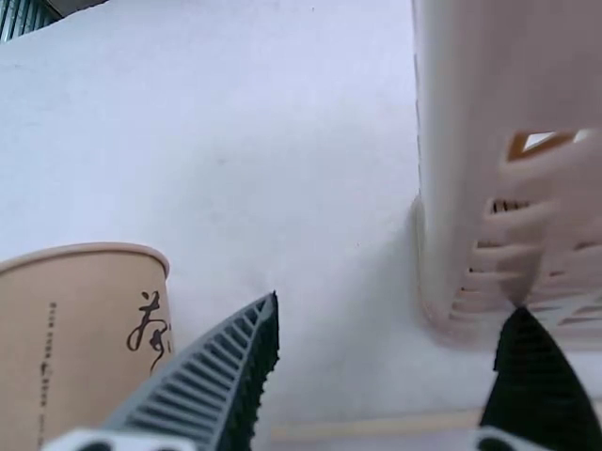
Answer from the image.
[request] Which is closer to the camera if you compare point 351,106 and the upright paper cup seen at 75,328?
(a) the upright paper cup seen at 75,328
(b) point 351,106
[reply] (a)
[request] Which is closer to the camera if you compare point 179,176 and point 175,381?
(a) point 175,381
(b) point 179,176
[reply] (a)
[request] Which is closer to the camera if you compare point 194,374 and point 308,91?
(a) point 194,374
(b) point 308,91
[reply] (a)
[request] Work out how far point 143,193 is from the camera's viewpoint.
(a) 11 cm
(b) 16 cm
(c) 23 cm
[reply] (c)
